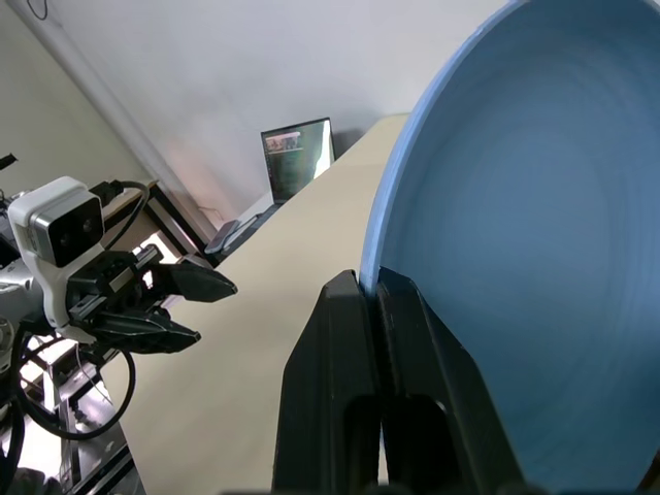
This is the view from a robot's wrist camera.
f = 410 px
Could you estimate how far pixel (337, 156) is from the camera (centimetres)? 102
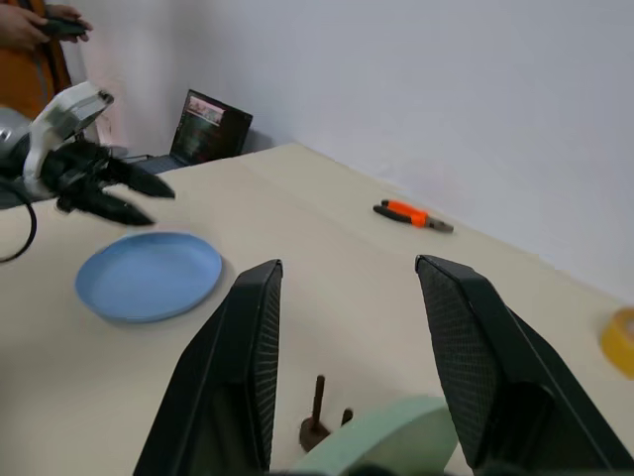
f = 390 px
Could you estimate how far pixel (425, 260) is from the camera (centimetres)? 10
